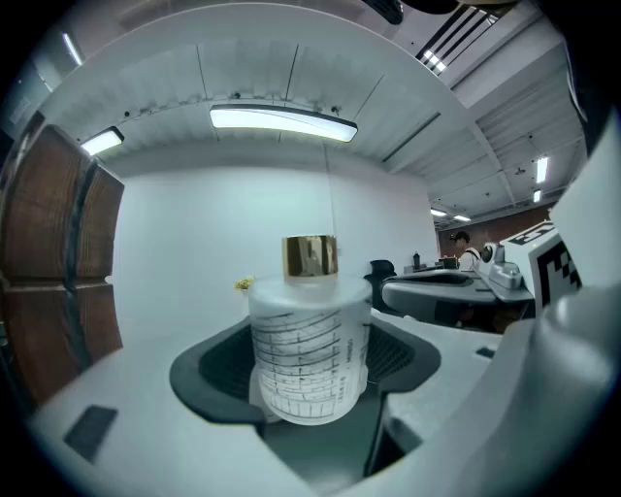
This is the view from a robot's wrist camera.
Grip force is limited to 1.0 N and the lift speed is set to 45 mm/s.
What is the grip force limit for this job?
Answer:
1.0 N
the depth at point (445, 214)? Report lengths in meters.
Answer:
The estimated depth of point (445, 214) from the camera is 3.22m.
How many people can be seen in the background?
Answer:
There is one person in the background.
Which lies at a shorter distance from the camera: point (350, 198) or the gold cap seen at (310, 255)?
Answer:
For point (350, 198) versus the gold cap seen at (310, 255), closer to the camera is the gold cap seen at (310, 255).
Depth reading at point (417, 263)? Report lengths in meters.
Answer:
The camera sees point (417, 263) at a depth of 1.75m.
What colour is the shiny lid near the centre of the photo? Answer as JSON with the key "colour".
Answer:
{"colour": "gold"}
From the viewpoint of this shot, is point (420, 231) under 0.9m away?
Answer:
no
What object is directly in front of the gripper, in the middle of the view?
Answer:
A frosted, printed bottle
